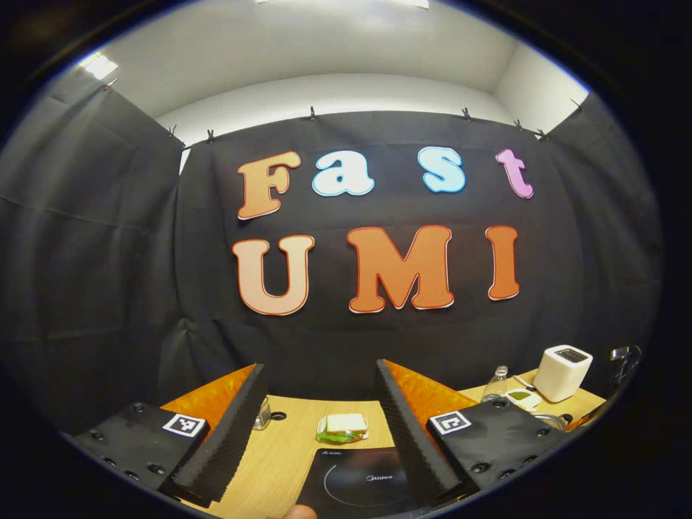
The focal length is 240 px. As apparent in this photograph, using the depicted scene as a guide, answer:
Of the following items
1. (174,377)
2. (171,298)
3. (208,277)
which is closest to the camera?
(174,377)

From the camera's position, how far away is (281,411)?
1.833ft

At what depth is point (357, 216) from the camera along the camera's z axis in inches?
29.05

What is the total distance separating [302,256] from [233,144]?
0.725 metres

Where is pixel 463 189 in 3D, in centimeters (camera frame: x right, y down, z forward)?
(43.1, -28.0, 71.5)

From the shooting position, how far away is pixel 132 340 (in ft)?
1.423

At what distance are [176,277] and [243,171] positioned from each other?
561 millimetres

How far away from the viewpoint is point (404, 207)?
0.727 m

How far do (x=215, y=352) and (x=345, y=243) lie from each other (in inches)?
26.66

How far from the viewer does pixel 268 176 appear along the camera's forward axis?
31.67 inches

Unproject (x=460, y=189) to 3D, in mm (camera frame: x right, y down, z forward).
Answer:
(418, -279, 715)

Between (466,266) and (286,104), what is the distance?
1685 mm

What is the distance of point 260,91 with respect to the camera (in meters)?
1.456

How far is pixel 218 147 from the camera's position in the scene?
0.868 m

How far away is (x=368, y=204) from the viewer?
74.2 centimetres

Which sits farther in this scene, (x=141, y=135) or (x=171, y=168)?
(x=171, y=168)

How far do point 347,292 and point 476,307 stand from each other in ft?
1.482

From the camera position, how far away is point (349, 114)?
846mm

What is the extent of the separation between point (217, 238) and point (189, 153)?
0.592 m

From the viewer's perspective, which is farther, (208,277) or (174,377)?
(208,277)

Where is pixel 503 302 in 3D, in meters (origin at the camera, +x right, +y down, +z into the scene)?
(0.562, 0.165, 0.659)

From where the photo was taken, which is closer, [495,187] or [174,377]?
[174,377]

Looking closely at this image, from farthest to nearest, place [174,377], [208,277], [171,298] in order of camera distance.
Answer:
[208,277], [171,298], [174,377]
